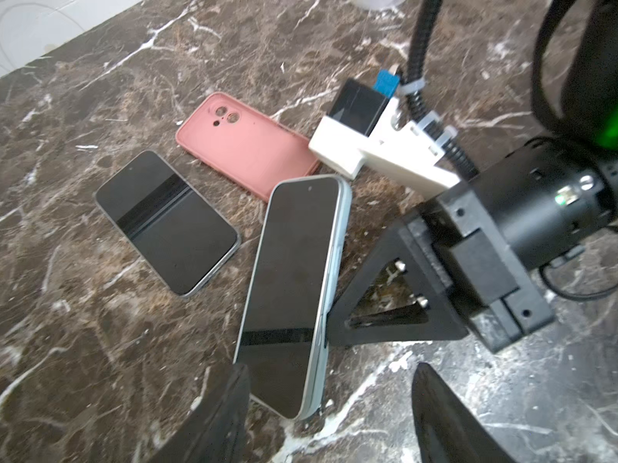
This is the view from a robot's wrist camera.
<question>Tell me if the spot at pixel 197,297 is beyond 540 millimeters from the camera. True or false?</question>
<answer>False</answer>
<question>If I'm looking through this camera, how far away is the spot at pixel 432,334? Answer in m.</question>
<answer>0.134</answer>
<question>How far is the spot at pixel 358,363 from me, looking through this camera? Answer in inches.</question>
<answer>7.6</answer>
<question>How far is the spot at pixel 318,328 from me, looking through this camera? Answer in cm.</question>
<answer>15.7</answer>
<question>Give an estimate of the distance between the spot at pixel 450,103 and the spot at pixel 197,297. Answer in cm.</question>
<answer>31.1</answer>
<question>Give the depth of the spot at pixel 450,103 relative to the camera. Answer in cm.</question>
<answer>27.2</answer>
